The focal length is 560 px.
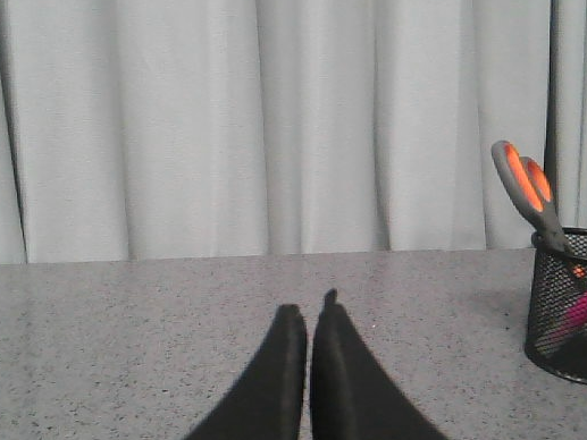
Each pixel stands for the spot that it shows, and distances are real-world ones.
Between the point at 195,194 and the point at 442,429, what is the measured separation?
38.6 centimetres

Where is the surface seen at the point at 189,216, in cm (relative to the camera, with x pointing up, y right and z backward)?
(0.5, -12.2, -65.8)

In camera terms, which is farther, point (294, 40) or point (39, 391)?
point (294, 40)

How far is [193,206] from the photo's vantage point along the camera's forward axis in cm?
65.3

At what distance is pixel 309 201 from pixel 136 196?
201mm

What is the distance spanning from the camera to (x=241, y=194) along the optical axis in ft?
2.10

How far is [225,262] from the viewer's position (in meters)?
0.64

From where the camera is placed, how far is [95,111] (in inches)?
23.27

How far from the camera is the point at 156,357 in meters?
0.44

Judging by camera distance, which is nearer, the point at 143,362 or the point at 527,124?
the point at 143,362

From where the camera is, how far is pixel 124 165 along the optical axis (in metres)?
0.64

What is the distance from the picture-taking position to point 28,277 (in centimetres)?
59.2

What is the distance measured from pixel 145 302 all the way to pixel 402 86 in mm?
374

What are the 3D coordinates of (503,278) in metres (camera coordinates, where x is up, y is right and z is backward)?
(-0.064, 0.232, -0.619)

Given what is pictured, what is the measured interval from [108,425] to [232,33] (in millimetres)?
389

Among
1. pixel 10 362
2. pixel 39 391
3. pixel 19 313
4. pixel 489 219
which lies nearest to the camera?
pixel 39 391

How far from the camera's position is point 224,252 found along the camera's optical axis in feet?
2.16

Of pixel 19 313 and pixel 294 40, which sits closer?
pixel 19 313

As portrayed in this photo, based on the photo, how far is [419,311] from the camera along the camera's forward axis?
0.53 meters

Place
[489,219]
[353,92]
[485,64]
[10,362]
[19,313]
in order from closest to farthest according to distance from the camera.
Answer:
[10,362] < [19,313] < [353,92] < [485,64] < [489,219]

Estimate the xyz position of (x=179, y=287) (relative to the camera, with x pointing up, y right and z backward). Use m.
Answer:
(-0.067, -0.114, -0.573)

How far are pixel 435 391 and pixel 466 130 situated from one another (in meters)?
0.37

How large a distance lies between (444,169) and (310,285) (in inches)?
9.09
